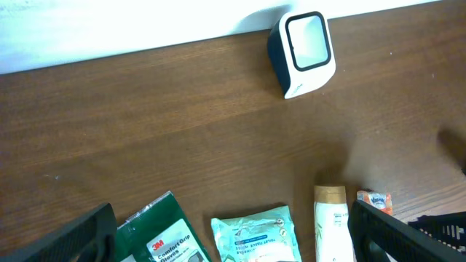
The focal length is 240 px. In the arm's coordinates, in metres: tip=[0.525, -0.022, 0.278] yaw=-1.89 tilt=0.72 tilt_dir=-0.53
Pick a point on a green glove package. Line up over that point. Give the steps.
Green glove package: at (156, 237)
Where the gripper would land: (199, 195)
Offset right in the picture ≈ -0.060 m
Offset up in the picture ≈ -0.059 m
Picture right, in the arm's axes = (cos(yaw), sin(yaw)) = (cos(-1.89), sin(-1.89)) = (-0.314, -0.949)
Picture up, in the arm's axes = (-sin(yaw), cos(yaw)) = (0.949, -0.314)
Move = offset right · picture right + offset up · picture up = -0.060 · (-0.314, -0.949) + (-0.059) · (0.949, -0.314) = (-0.037, 0.075) m
New position = tip + move = (0.525, -0.022) + (-0.037, 0.075) = (0.488, 0.053) m
Distance to move = √((-0.037)² + 0.075²) = 0.084 m
Lined up before the move (within 0.02 m)? 0.084 ≥ 0.02, so no
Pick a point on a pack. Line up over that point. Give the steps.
Pack: at (255, 237)
Where the gripper would land: (199, 195)
Offset right in the picture ≈ 0.081 m
Offset up in the picture ≈ -0.057 m
Picture right, in the arm's axes = (cos(yaw), sin(yaw)) = (cos(-1.89), sin(-1.89)) = (-0.314, -0.949)
Picture up, in the arm's axes = (-sin(yaw), cos(yaw)) = (0.949, -0.314)
Move = offset right · picture right + offset up · picture up = 0.081 · (-0.314, -0.949) + (-0.057) · (0.949, -0.314) = (-0.080, -0.059) m
New position = tip + move = (0.525, -0.022) + (-0.080, -0.059) = (0.445, -0.081) m
Distance to move = √((-0.080)² + (-0.059)²) = 0.099 m
Lined up before the move (within 0.02 m)? 0.099 ≥ 0.02, so no
